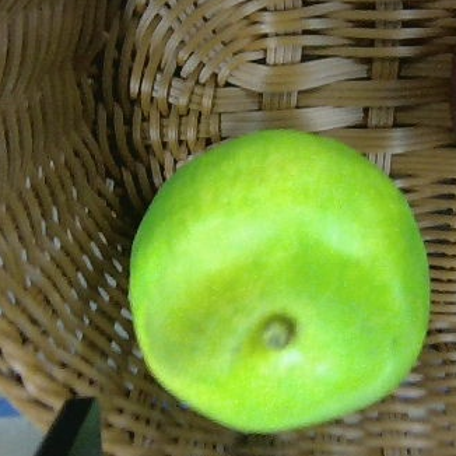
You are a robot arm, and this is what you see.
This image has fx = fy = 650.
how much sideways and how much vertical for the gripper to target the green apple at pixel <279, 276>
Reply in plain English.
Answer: Move 0.4 centimeters left and 3.6 centimeters up.
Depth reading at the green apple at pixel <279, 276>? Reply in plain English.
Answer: About 14.8 centimeters from the camera.
